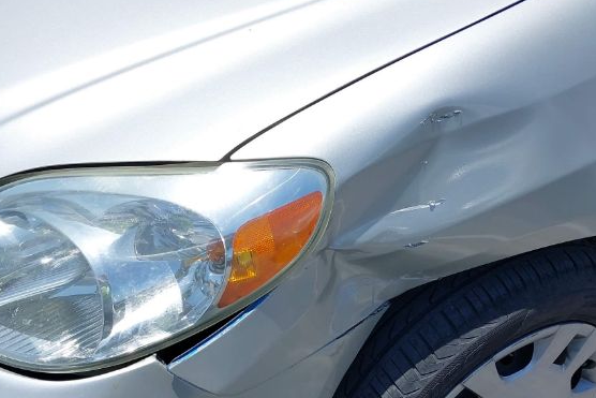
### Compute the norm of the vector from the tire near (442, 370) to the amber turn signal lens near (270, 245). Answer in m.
0.35 m

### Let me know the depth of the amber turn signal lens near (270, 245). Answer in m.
1.69 m

